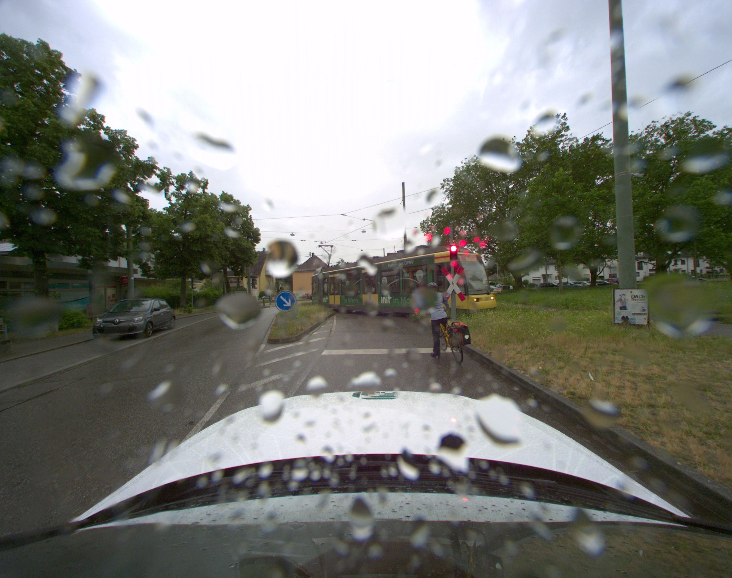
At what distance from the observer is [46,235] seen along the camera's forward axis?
12540 mm

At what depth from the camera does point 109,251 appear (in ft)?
49.6

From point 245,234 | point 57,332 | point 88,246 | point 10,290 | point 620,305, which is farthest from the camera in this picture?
point 245,234

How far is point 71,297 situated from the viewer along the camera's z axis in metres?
19.5

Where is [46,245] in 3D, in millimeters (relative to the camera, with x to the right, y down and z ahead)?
(-14927, -1890, 12595)

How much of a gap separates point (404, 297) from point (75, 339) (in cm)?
1336

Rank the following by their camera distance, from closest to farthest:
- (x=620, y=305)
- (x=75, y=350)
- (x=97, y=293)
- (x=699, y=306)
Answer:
(x=620, y=305), (x=75, y=350), (x=699, y=306), (x=97, y=293)

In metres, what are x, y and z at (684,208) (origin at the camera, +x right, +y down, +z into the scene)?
(24.61, -6.11, 21.48)

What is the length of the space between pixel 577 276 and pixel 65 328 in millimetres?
92068

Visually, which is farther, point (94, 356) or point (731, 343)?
point (94, 356)

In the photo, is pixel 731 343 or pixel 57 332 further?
pixel 57 332

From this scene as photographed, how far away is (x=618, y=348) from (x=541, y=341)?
1296mm

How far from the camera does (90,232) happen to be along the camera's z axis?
12.9 meters

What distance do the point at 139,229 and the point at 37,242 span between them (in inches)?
329

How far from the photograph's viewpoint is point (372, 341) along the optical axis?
7.91m

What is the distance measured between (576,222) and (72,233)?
2964 cm

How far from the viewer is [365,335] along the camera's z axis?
8.88 metres

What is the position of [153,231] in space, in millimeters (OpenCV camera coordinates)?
(-16530, -4193, 20836)

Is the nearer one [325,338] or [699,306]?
[325,338]

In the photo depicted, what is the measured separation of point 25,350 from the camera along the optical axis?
27.7ft

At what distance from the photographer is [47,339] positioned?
10.5 meters

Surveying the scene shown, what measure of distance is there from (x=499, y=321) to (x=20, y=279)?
26.3 metres

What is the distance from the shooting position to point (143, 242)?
70.9 ft
